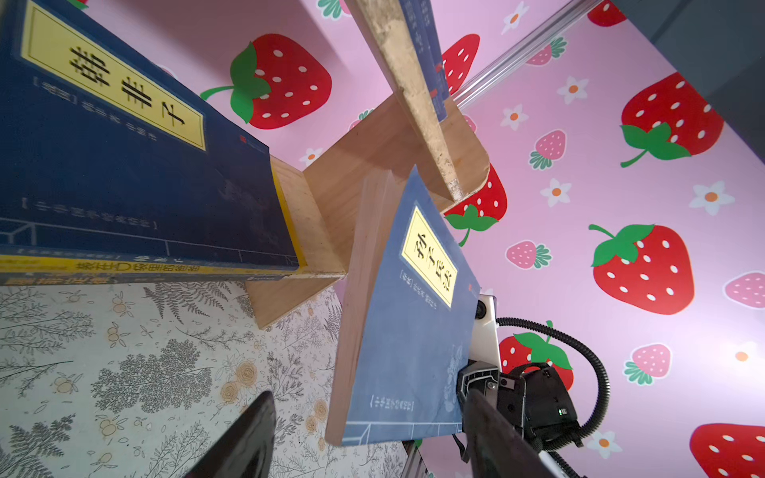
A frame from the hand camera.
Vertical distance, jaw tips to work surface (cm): 35.3
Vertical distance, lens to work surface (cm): 40.8
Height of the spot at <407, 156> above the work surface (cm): 39.0
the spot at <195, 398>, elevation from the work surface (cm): 0.0
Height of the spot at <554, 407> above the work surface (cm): 39.8
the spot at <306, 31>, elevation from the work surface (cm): 35.4
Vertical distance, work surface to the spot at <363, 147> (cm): 33.4
